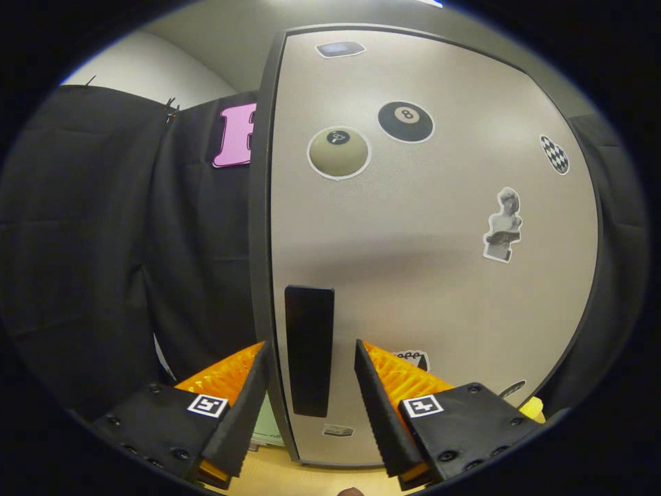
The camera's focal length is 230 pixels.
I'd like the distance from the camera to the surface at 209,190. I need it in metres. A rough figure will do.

0.79 m

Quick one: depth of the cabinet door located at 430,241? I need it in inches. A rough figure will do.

6 in

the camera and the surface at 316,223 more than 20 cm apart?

no

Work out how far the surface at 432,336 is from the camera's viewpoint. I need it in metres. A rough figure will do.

0.15 m

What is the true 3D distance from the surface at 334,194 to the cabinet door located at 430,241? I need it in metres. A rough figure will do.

0.08 m

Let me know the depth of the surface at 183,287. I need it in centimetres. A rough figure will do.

75 cm

